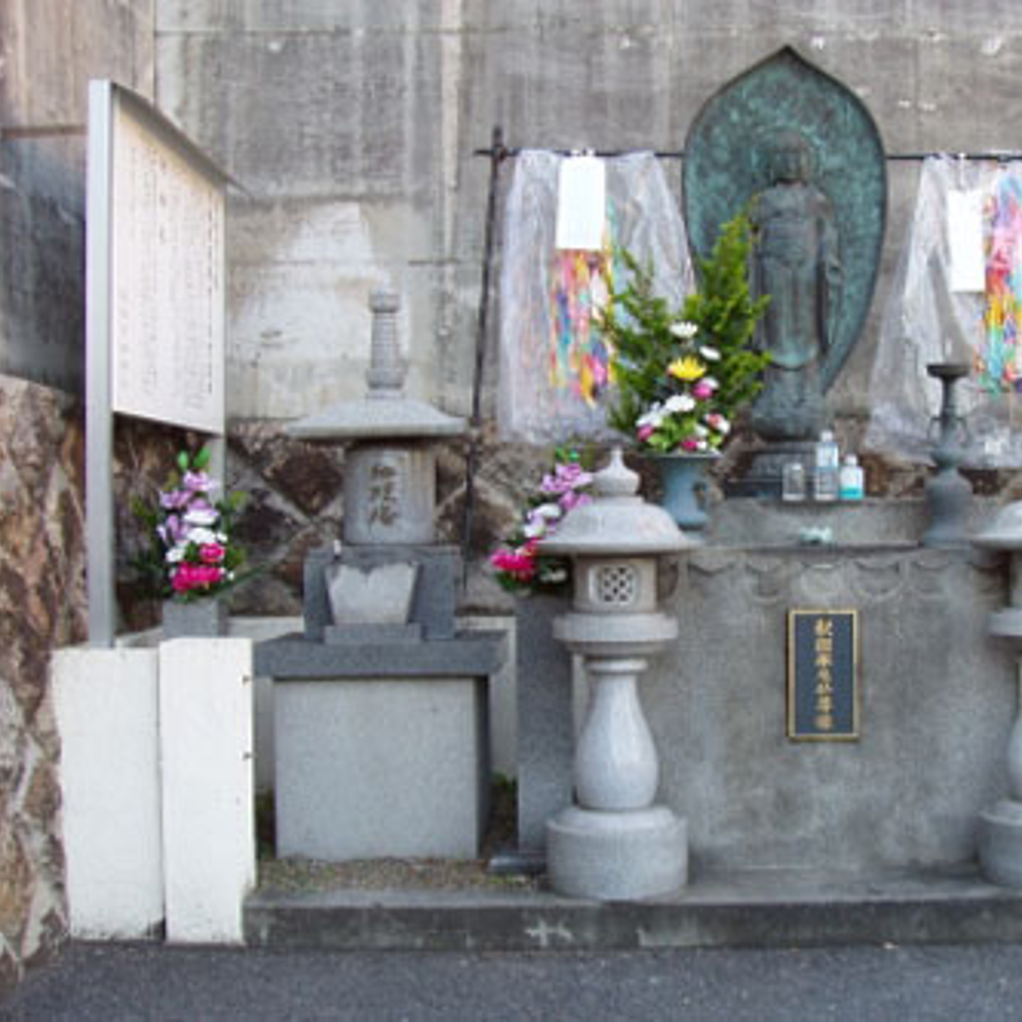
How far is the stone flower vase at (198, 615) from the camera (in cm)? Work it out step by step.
Edge pixels: (160, 619), (227, 616)
Actual size ≈ 30.8 cm
Size in pixels = √((227 - 160)² + (619 - 616)²) = 67 px
Focal length ≈ 1340 px
Depth = focal length · actual size / size in pixels = 1340 · 30.8 / 67 = 616.0 cm
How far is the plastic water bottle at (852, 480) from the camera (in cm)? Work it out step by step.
Edge pixels: (851, 453), (852, 500)
Actual size ≈ 23.8 cm
Size in pixels = √((852 - 851)² + (500 - 453)²) = 47 px
Depth = focal length · actual size / size in pixels = 1340 · 23.8 / 47 = 678.6 cm
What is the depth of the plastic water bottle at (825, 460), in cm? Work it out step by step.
Edge pixels: (825, 429), (825, 501)
Actual size ≈ 36.2 cm
Size in pixels = 501 - 429 = 72 px
Depth = focal length · actual size / size in pixels = 1340 · 36.2 / 72 = 673.7 cm
